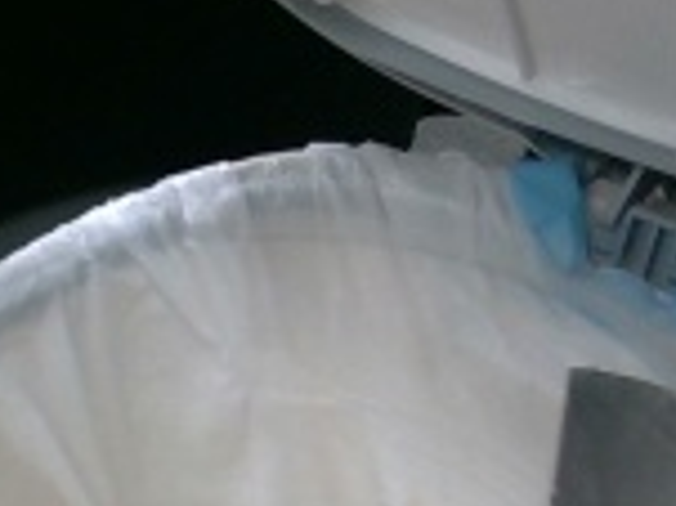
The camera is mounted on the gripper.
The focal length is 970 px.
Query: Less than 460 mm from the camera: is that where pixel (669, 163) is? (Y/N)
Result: Y
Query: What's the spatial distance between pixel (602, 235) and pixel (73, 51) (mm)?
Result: 831 mm
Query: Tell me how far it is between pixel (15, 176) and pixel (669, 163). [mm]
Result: 932 mm
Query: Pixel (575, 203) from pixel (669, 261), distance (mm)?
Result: 21 mm
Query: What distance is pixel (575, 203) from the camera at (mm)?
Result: 207 mm
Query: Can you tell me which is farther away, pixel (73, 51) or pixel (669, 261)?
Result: pixel (73, 51)
